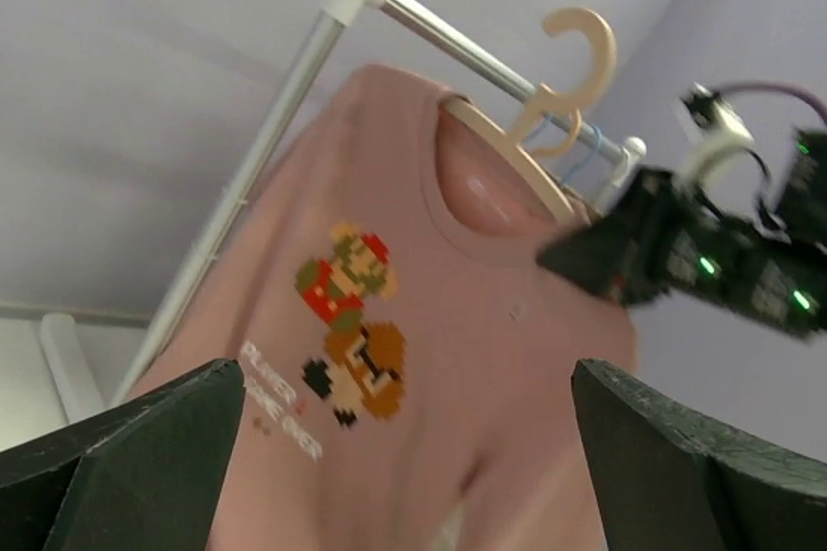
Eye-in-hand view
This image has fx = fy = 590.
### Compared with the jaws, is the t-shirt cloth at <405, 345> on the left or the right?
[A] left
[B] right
A

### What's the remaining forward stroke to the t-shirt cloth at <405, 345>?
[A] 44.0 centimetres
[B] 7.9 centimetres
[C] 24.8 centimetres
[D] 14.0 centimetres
C

